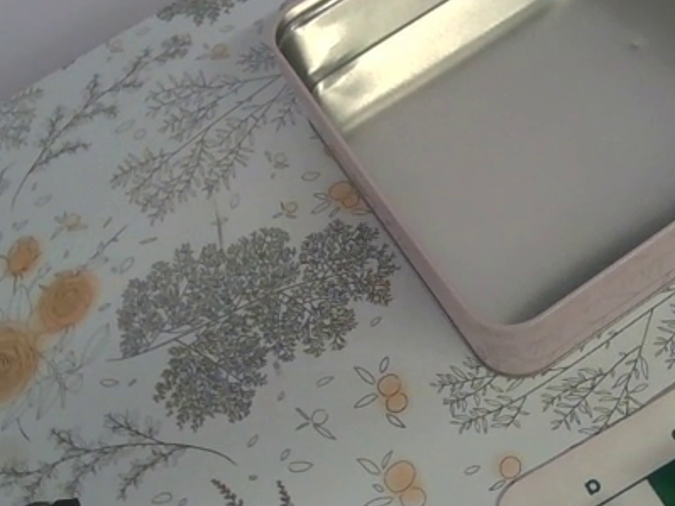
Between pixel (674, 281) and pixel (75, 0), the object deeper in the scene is pixel (75, 0).
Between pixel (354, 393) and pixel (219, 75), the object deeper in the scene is pixel (219, 75).
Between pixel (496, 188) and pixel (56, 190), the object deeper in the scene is pixel (56, 190).
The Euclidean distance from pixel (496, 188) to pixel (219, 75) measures 16 cm.
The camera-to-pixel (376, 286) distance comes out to 32 cm.
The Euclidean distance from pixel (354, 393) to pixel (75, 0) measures 27 cm.
